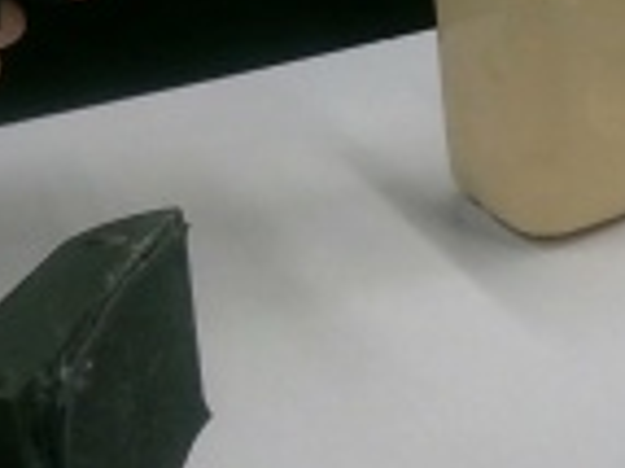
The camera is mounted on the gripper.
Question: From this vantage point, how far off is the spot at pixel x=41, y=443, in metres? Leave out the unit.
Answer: 0.076

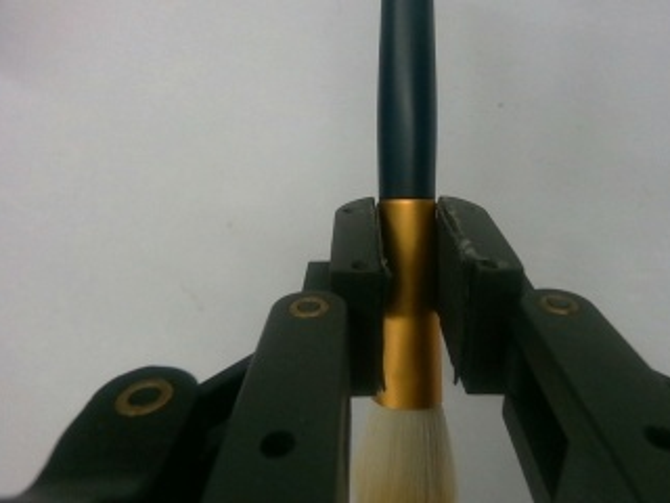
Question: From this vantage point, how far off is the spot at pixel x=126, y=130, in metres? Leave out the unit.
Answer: 0.212

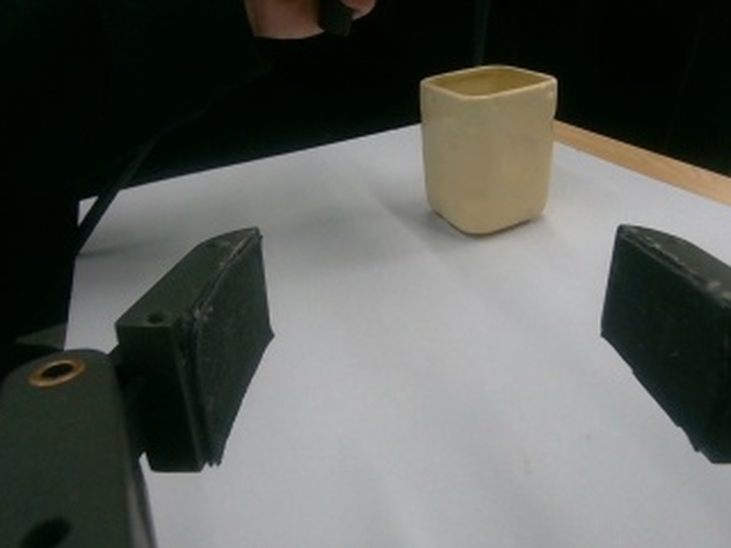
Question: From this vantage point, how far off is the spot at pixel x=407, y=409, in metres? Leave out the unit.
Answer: 0.253

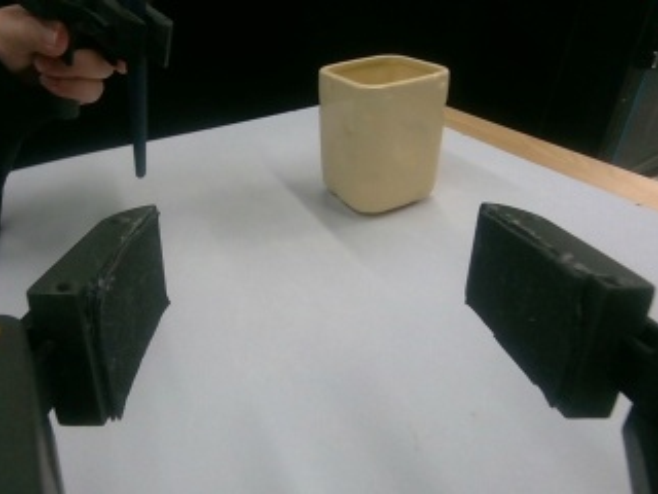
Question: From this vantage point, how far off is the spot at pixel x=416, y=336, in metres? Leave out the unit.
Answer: 0.272

